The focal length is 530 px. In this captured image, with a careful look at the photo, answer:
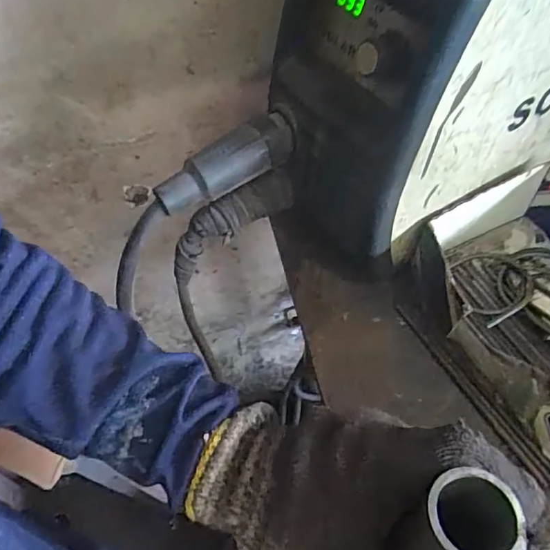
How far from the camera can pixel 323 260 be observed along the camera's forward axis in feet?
1.43

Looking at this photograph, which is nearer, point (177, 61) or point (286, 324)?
point (177, 61)

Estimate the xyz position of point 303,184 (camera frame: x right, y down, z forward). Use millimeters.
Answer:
(21, -67, 392)

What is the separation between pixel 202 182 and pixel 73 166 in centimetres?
31.7

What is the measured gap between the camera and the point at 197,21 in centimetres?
51.3

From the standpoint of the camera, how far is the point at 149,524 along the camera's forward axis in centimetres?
112.2

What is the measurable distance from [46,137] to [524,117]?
47.0 cm

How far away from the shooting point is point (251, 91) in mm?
580

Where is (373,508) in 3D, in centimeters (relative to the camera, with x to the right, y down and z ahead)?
(4.8, 11.3, 25.5)

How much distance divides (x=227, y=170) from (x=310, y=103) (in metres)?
0.07

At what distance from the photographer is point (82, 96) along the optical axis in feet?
1.78

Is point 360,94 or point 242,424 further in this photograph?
point 360,94

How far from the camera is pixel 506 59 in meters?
0.30

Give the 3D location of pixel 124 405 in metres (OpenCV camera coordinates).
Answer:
(-0.080, 0.069, 0.279)

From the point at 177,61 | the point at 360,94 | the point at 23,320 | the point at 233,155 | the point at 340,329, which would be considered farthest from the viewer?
the point at 177,61

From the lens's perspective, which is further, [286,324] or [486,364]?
[286,324]

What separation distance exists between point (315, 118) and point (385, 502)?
0.792ft

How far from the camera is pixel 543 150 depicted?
0.42 meters

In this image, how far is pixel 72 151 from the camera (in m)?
0.59

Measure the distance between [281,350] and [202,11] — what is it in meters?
0.66

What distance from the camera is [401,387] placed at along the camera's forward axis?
0.37 m

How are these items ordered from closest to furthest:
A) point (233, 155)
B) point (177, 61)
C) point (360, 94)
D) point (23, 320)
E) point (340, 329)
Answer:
point (23, 320) → point (360, 94) → point (233, 155) → point (340, 329) → point (177, 61)

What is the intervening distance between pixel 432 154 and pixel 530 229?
0.556 ft
